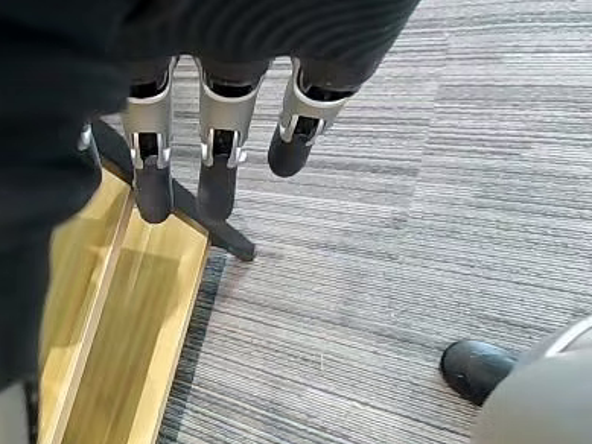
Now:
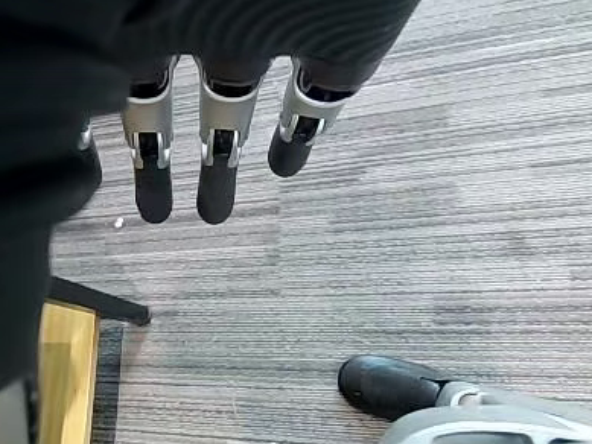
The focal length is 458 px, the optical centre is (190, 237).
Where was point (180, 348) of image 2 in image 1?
[278, 291]
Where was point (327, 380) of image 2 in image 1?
[429, 357]
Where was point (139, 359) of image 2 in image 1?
[235, 292]
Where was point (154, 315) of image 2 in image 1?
[259, 254]
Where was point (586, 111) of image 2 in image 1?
out of view
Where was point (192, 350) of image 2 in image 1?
[290, 295]
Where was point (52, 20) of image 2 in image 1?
on the gripper
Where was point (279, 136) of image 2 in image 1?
on the gripper
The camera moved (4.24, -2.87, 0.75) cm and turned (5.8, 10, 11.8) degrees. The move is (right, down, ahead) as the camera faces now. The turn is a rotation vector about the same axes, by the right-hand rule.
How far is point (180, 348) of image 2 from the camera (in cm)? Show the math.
Match in image 1: (278, 291)
Lens distortion: small
With the camera's turn undone = (278, 291) rotated by (-5.8, -10, -11.8) degrees = (212, 326)
Parallax in x = 212 - 180 = 32 px
Pixels from centre = 212 - 190 = 22 px
Depth = (focal length * move right - pixels from centre * move ahead) / parallax = (458 * 4.24 - 22 * 0.75) / 32 = (1941.92 - 16.5) / 32 = 1925.42 / 32 = 60.2 cm
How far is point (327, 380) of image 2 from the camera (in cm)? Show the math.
Match in image 1: (429, 357)
Lens distortion: small
With the camera's turn undone = (429, 357) rotated by (-5.8, -10, -11.8) degrees = (362, 355)
Parallax in x = 362 - 327 = 35 px
Pixels from centre = 362 - 190 = 172 px
Depth = (focal length * move right - pixels from centre * move ahead) / parallax = (458 * 4.24 - 172 * 0.75) / 35 = (1941.92 - 129) / 35 = 1812.92 / 35 = 51.8 cm
